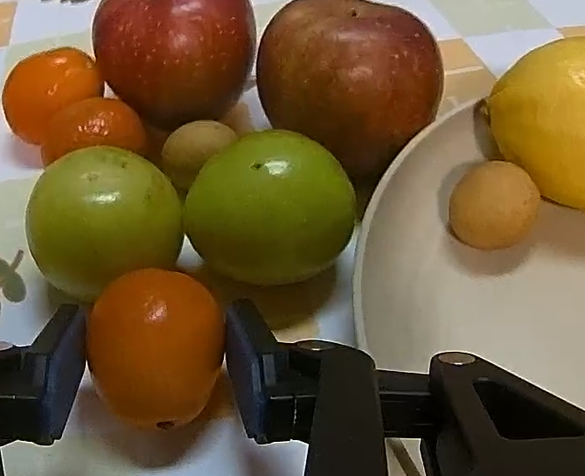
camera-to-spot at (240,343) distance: 12.1 centimetres
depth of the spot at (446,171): 21.1 centimetres
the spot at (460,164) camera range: 21.4 centimetres
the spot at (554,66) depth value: 18.9 centimetres
